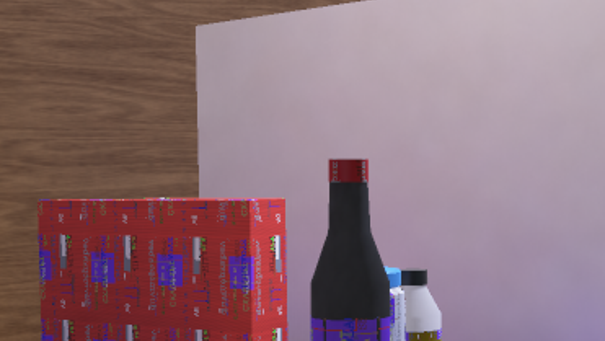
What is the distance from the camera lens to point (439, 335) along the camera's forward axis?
1139 millimetres

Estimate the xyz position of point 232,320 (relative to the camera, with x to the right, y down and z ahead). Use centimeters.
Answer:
(-6.8, 14.6, 123.4)

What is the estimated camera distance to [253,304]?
1.223m

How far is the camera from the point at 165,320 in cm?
128.3

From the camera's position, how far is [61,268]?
1.365 meters

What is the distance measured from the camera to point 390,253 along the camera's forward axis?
4.944 feet

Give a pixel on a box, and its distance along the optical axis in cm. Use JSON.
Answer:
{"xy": [165, 294], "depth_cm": 128.2}

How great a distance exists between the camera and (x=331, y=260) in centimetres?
93.3

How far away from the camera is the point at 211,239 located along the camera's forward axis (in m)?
1.248

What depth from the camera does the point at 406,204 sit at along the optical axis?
148.7cm

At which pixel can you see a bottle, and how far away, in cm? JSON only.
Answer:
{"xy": [351, 333], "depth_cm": 92.1}

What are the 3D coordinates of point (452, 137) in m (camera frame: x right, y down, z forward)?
(0.169, -0.037, 1.436)
